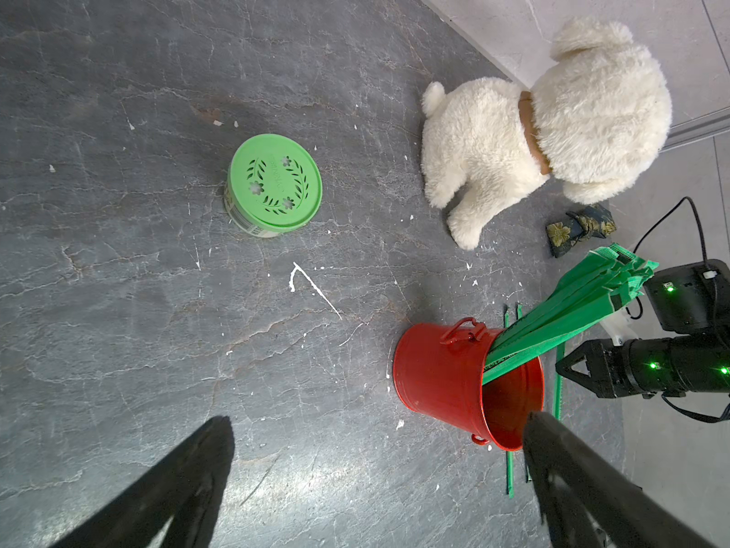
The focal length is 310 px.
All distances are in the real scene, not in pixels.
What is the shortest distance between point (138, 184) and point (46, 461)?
168 mm

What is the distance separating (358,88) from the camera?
1.093 feet

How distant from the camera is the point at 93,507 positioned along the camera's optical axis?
20.3 cm

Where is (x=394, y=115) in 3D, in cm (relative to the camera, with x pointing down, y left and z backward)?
(-17.7, -3.6, -35.7)

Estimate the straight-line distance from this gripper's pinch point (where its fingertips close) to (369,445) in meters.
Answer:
0.238

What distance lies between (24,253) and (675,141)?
1.053m

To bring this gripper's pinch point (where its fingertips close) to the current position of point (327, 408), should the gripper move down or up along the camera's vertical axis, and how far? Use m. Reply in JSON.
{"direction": "down", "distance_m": 0.068}

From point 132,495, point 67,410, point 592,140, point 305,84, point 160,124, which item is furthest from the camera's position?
point 305,84

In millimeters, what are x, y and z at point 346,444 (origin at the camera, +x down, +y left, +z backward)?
(149, 17, -295)

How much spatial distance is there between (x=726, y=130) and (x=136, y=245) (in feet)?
3.379

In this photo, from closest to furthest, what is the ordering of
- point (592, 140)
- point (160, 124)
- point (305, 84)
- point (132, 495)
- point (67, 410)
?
point (132, 495), point (67, 410), point (160, 124), point (592, 140), point (305, 84)

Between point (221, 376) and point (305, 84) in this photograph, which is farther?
point (305, 84)

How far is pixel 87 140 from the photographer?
21.2 centimetres

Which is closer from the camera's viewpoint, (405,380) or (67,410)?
(67,410)

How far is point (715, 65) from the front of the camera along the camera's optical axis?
0.496 meters

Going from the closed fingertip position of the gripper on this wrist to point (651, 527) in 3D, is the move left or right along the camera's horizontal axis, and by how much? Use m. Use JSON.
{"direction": "right", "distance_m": 0.047}

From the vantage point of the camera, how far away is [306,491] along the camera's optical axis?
27.2 centimetres

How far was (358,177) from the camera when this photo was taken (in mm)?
324

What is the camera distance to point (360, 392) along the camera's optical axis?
12.08 inches

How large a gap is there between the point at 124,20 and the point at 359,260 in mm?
251

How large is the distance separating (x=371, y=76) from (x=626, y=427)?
84.4 centimetres

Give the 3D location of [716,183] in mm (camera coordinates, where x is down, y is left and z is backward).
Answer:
(-180, -750, -608)

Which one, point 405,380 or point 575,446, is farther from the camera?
point 405,380

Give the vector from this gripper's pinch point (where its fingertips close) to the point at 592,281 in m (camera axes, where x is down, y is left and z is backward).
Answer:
(-0.043, -0.135, -0.085)

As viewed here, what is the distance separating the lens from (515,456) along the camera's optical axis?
0.430 meters

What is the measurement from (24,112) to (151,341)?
15.4cm

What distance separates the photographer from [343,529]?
28.8 cm
